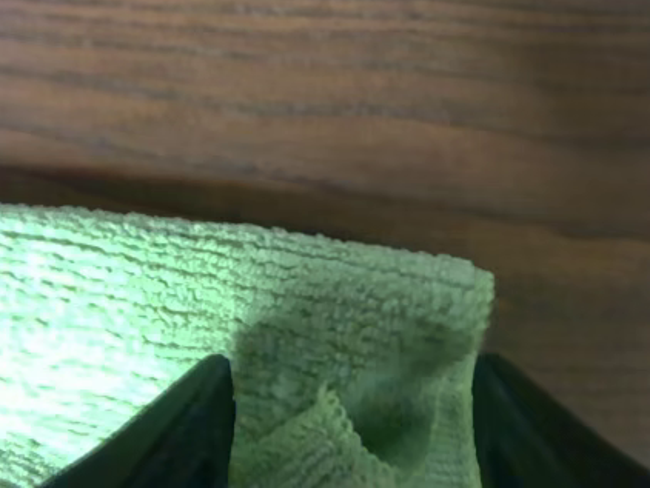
Lining the jaws up with the green cloth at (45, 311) requires a translation of 0.07 m to the left and 0.01 m up.
The depth of the green cloth is 0.11 m.
